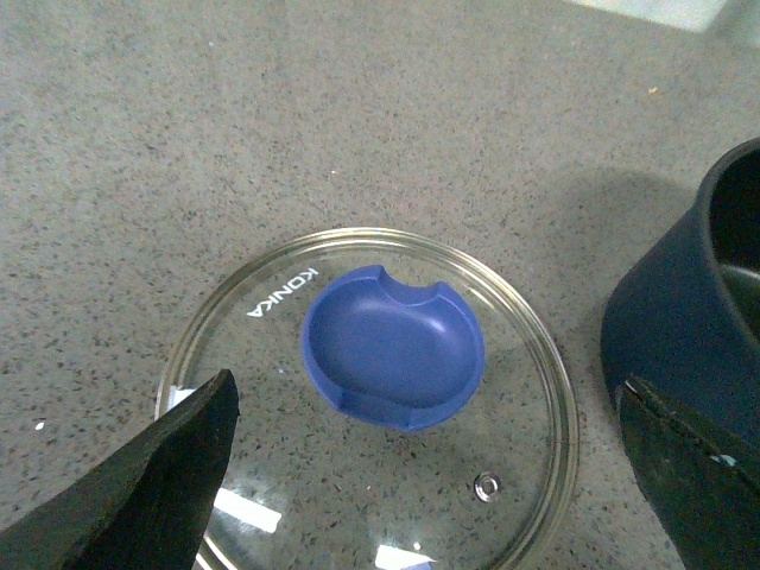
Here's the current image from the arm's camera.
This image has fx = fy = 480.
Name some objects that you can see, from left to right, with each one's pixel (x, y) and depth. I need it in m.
1. glass pot lid: [308, 483], 0.175 m
2. dark blue pot: [684, 321], 0.164 m

